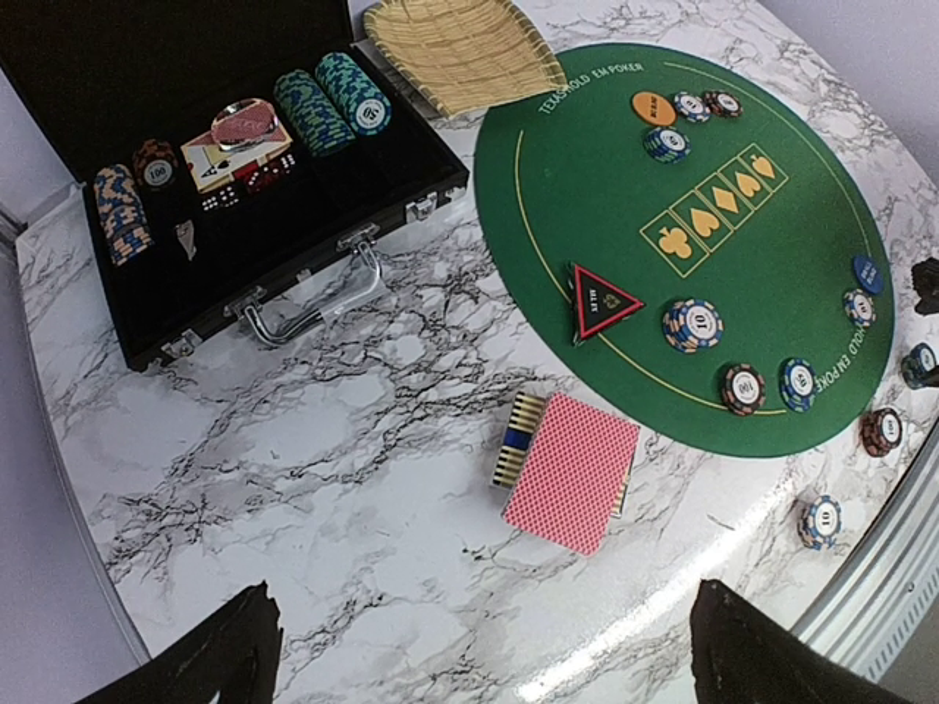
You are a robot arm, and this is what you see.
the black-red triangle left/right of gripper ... Right.
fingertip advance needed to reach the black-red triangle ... 28.7 centimeters.
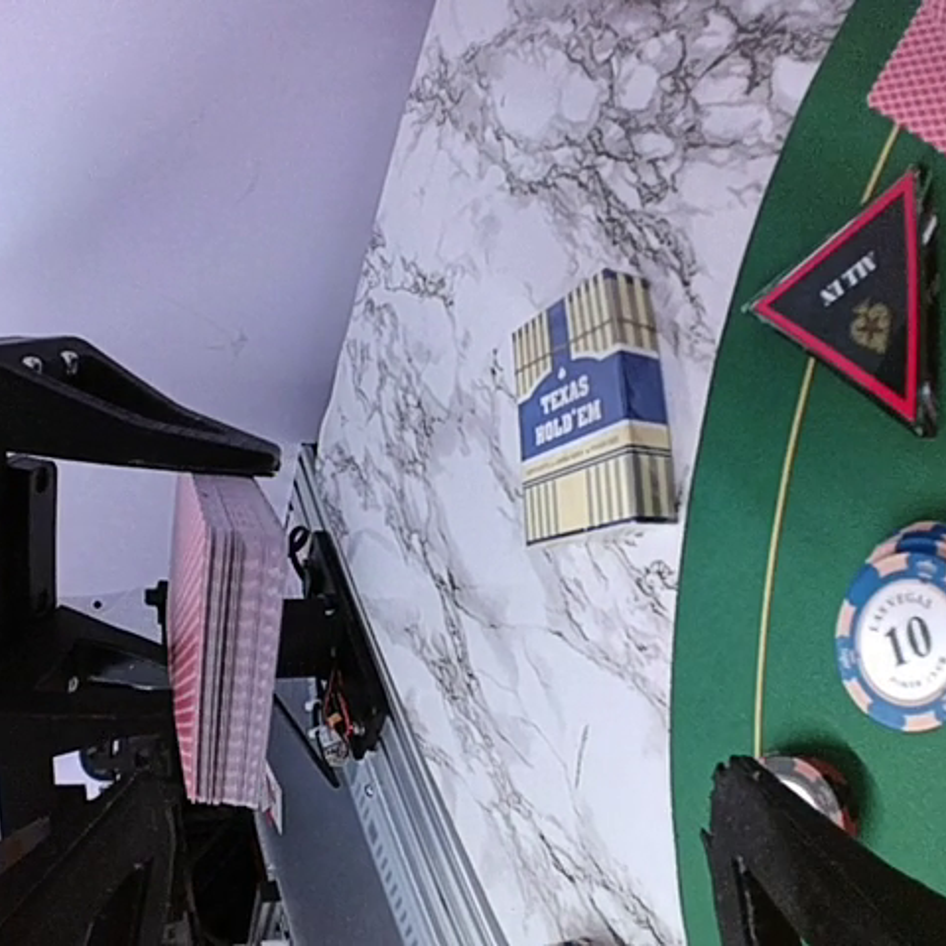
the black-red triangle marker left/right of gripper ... Right.
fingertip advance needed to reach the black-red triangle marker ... 8.6 centimeters.
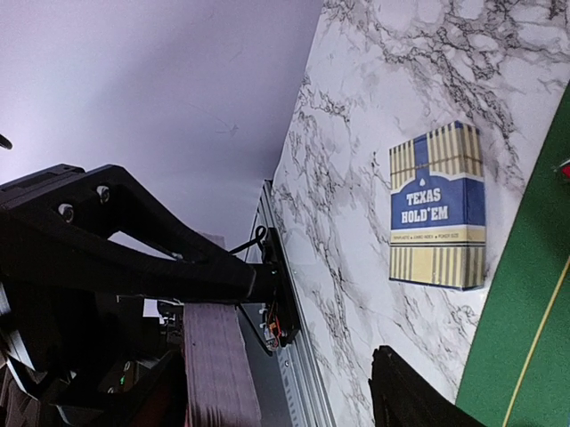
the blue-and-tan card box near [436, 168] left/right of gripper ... Right.
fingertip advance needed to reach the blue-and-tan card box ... 8.9 centimeters.
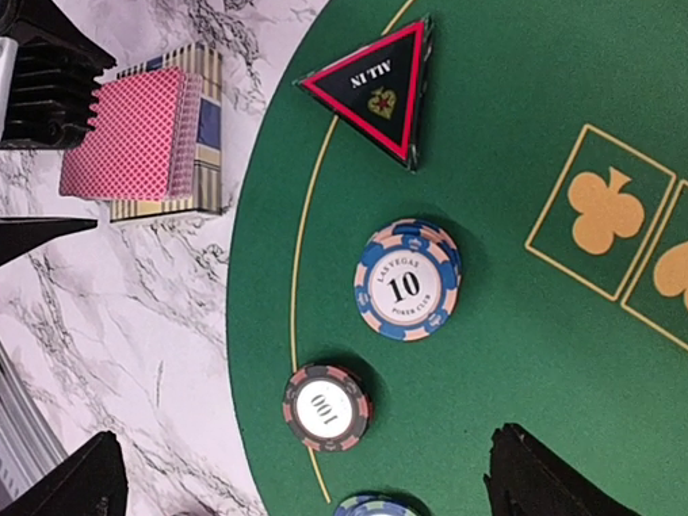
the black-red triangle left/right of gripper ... Right.
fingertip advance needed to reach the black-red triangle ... 13.3 centimeters.
